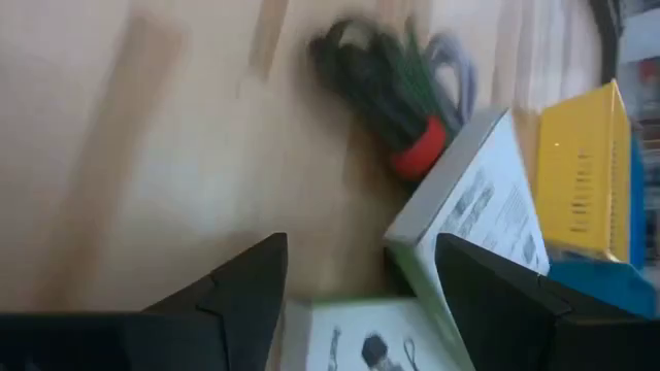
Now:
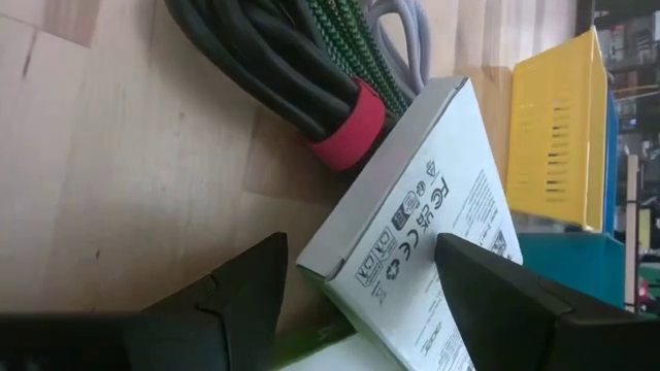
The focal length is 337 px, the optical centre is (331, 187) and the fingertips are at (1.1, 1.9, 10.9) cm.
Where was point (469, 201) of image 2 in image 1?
[507, 206]
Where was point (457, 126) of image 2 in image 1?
[498, 147]
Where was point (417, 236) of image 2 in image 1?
[470, 226]
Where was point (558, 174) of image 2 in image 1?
[582, 211]
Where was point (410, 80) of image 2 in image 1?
[460, 113]
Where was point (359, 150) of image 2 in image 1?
[429, 159]
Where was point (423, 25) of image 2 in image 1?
[473, 73]
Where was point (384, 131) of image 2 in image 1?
[443, 148]
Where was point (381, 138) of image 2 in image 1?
[440, 153]
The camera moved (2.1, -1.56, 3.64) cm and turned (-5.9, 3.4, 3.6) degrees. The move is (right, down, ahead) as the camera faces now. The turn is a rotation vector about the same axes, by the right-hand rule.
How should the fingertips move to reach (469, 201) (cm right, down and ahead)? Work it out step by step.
Same point in image 1: (507, 206)
Lens distortion: small
Corrected for the turn = (507, 206) rotated by (5.9, -3.4, -3.6) degrees = (482, 161)
Parallax in y = 161 - 201 = -40 px
Pixels from centre = 161 - 187 = -26 px
Depth = (focal length * move down - pixels from centre * move ahead) / parallax = (337 * (-1.56) - (-26) * 3.64) / (-40) = (-525.72 - (-94.64)) / (-40) = -431.08 / (-40) = 10.8 cm
Right of the camera = (x - centre x) * depth / focal length = (469 - 331) * 10.8 / 337 = 4.4 cm
Down from the camera = (y - centre y) * depth / focal length = (201 - 187) * 10.8 / 337 = 0.4 cm
Offset = (right, down, depth) - fingertips = (4.4, 0.4, 10.8) - (1.1, 1.9, 10.9) = (3.3, -1.5, -0.1) cm
Between the fingers? maybe
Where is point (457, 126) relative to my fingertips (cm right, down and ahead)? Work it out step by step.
Same point in image 1: (498, 147)
Lens distortion: small
Corrected for the turn = (498, 147) rotated by (5.9, -3.4, -3.6) degrees = (473, 103)
Parallax in y = 103 - 126 = -23 px
Pixels from centre = 103 - 187 = -84 px
Depth = (focal length * move down - pixels from centre * move ahead) / parallax = (337 * (-1.56) - (-84) * 3.64) / (-23) = (-525.72 - (-305.76)) / (-23) = -219.96 / (-23) = 9.6 cm
Right of the camera = (x - centre x) * depth / focal length = (457 - 331) * 9.6 / 337 = 3.6 cm
Down from the camera = (y - centre y) * depth / focal length = (126 - 187) * 9.6 / 337 = -1.7 cm
Offset = (right, down, depth) - fingertips = (3.6, -1.7, 9.6) - (1.1, 1.9, 10.9) = (2.5, -3.6, -1.3) cm
Between the fingers? no
